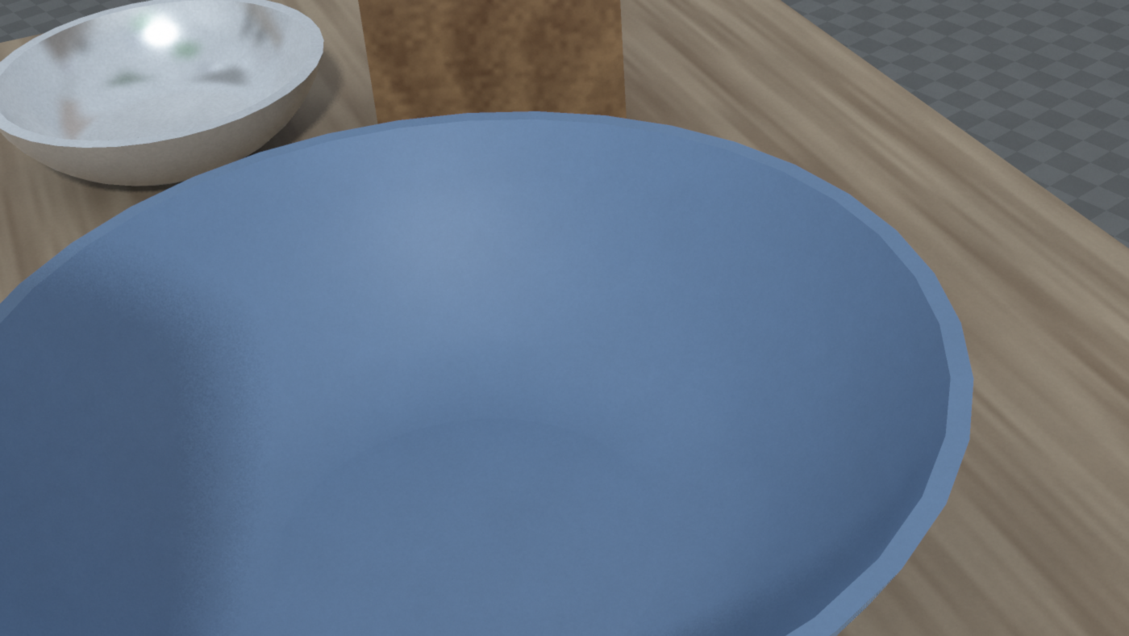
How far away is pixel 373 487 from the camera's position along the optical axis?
0.813 ft

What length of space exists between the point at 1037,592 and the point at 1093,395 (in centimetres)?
5.0

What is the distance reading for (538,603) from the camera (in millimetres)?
224

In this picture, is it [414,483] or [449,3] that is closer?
[414,483]

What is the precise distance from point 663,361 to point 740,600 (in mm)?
55

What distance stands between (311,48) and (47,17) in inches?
72.82

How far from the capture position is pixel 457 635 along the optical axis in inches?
8.66

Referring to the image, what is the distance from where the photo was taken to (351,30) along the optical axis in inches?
16.02

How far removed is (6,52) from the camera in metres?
0.411

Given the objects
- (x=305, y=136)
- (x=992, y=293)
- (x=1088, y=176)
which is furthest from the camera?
(x=1088, y=176)

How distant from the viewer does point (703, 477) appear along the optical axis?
0.243 metres

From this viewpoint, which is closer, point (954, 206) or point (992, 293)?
point (992, 293)

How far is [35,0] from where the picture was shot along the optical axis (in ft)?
6.886

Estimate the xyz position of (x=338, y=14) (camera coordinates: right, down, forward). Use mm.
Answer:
(-63, -84, 416)

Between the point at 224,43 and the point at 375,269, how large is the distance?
0.132m

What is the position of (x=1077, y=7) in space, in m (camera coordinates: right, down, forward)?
(0.630, -0.381, 1.845)

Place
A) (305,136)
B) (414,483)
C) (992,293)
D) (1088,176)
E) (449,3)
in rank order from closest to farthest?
(414,483) → (992,293) → (449,3) → (305,136) → (1088,176)

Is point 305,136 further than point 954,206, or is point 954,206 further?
point 305,136

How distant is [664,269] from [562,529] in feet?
0.172

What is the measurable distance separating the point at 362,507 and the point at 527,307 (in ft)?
0.162

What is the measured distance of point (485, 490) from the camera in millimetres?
245

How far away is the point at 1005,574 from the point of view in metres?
0.228

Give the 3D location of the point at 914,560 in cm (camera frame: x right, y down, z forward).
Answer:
(5.4, 3.7, 23.1)
